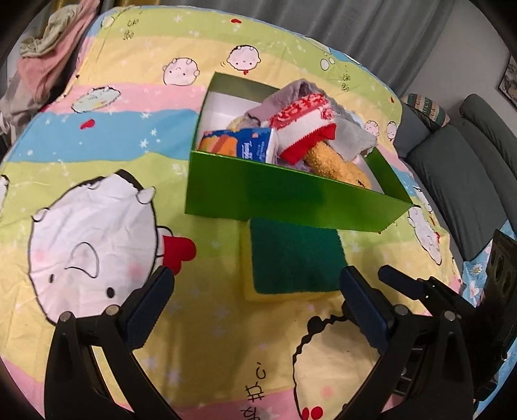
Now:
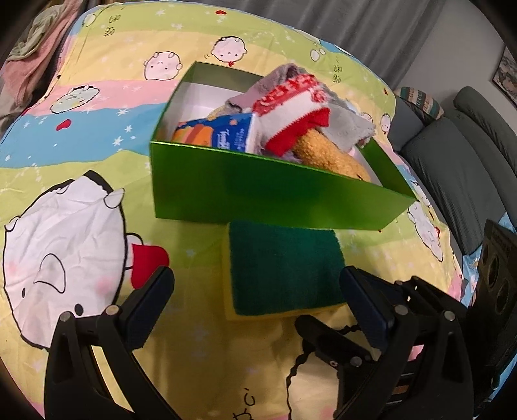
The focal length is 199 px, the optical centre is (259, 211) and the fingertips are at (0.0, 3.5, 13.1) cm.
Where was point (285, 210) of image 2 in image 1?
[296, 211]
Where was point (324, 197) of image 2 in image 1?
[329, 201]
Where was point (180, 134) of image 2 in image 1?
[207, 143]
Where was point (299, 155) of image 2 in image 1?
[308, 164]
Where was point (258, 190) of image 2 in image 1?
[275, 193]
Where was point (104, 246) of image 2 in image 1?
[136, 237]
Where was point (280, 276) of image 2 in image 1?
[292, 264]
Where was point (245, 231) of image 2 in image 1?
[263, 226]
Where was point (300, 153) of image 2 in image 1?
[310, 162]
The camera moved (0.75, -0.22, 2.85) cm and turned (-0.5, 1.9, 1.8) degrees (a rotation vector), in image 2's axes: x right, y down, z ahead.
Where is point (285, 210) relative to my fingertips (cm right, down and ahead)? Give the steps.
Same point in image 1: (296, 211)
Lens distortion: small
Without the rotation = (296, 211) rotated by (0.5, -1.9, -1.8) degrees = (289, 208)
Disparity in x = 289 − 285 = 4 px, too small to triangulate
Depth by eye ≈ 15.5 cm
Right of the camera = (x − centre x) × depth / focal length = (285 − 259) × 15.5 / 199 = 2.0 cm
Down from the camera = (y − centre y) × depth / focal length = (210 − 211) × 15.5 / 199 = -0.1 cm
Offset = (right, down, depth) − fingertips = (2.0, -0.1, 15.5) − (0.0, 3.5, 13.1) = (2.0, -3.6, 2.4) cm
Between the fingers? no
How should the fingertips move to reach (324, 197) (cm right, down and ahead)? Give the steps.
Same point in image 1: (329, 201)
Lens distortion: small
Without the rotation = (329, 201) rotated by (0.5, -1.9, -1.8) degrees = (321, 197)
Disparity in x = 321 − 324 = -3 px, too small to triangulate
Depth by eye ≈ 14.8 cm
Right of the camera ≈ 5.1 cm
Down from the camera ≈ -1.1 cm
Offset = (right, down, depth) − fingertips = (5.1, -1.1, 14.8) − (0.0, 3.5, 13.1) = (5.1, -4.6, 1.7) cm
Between the fingers? no
